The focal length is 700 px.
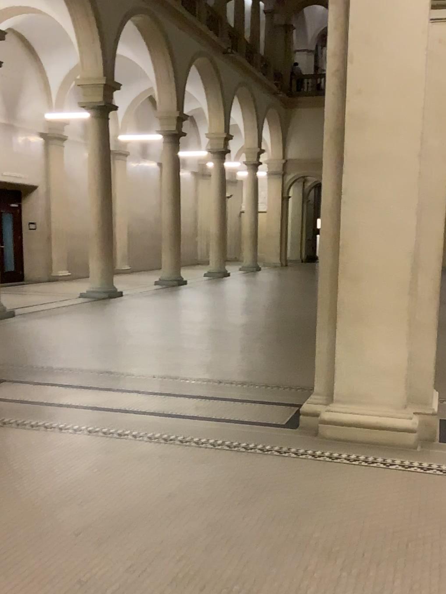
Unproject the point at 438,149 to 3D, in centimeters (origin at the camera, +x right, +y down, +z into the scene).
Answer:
(154, -105, 503)

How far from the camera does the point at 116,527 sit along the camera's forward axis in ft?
11.7

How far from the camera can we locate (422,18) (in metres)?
4.80

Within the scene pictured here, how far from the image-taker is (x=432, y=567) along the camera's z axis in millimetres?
3181

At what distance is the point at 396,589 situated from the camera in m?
2.97

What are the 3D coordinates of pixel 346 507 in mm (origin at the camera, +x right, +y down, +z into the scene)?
(694, 1184, 3859)

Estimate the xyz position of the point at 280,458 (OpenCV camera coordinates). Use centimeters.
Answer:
(40, 111, 474)

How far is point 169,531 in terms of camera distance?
354 centimetres

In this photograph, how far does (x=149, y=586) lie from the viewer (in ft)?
9.77

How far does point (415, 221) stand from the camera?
499 cm

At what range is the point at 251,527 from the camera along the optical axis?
11.8ft

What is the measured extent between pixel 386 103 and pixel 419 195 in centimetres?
68

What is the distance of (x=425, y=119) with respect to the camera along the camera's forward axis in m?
4.95
